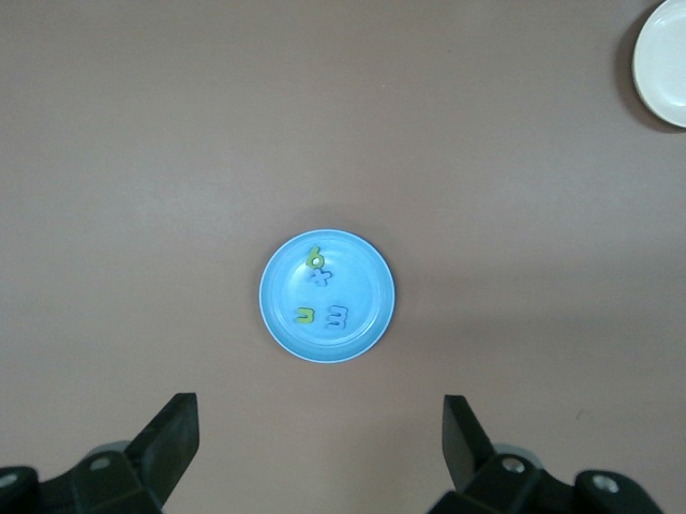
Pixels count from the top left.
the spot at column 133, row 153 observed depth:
61.7 centimetres
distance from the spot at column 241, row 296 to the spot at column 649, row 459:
70.4 centimetres
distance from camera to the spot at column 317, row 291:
63.2 centimetres
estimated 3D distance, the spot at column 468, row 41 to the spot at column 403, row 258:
33.9 centimetres
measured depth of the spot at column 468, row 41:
61.6 centimetres
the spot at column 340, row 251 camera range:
62.8 centimetres
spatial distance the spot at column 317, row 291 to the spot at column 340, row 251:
7.1 centimetres
